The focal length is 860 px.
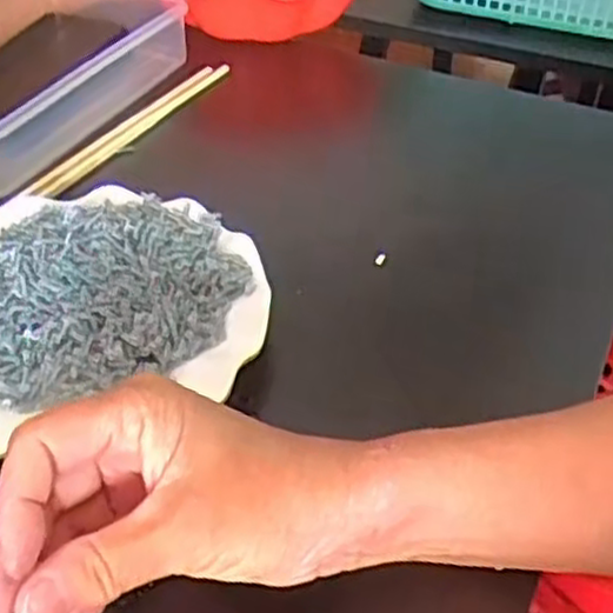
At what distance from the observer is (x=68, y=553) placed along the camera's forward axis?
0.273 metres

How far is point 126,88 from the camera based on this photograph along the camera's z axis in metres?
0.708

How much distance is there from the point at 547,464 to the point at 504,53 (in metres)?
0.494

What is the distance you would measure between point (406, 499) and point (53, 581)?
0.116 m

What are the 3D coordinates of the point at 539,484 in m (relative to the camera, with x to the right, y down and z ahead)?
(0.083, 0.063, 0.310)

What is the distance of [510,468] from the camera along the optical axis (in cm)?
31.0

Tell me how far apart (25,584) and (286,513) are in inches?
3.22

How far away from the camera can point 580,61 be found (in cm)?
69.8

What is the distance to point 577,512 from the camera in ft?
1.039

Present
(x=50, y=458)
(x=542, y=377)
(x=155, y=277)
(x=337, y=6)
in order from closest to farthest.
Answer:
(x=50, y=458)
(x=155, y=277)
(x=542, y=377)
(x=337, y=6)

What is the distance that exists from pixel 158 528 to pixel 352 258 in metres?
0.251

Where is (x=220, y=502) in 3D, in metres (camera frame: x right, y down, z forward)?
(-0.027, 0.062, 0.278)

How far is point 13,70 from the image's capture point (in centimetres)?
74.8

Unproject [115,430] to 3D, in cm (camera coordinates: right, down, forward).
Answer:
(-6.2, 4.0, 28.5)

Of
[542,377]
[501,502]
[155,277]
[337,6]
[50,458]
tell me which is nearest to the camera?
[50,458]

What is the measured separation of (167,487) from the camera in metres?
0.282

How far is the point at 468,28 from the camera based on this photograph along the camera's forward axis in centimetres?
73.6

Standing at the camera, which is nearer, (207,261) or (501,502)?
(501,502)

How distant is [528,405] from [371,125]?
0.318 metres

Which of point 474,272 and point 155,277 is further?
point 474,272

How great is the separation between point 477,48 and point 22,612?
23.71 inches

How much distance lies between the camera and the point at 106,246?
0.455 metres

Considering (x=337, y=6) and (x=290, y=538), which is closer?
(x=290, y=538)
